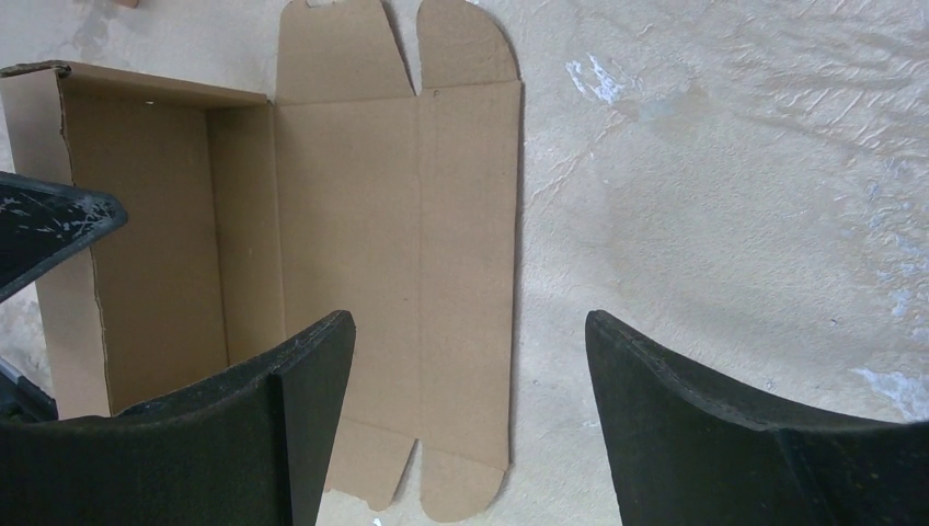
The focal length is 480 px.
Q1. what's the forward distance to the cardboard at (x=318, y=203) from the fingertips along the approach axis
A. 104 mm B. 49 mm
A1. A.

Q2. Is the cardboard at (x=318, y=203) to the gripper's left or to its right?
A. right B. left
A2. B.

